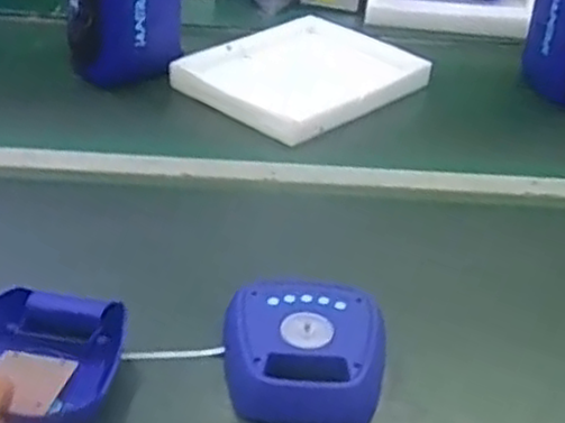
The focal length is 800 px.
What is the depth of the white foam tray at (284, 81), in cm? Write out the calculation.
Edge pixels: (170, 82), (431, 63)
Physical size ~ 43.8 cm
Size in the image = sqrt((431 - 170)**2 + (82 - 63)**2) = 262 px
Depth = focal length * physical size / size in the image = 800 * 43.8 / 262 = 133.7 cm
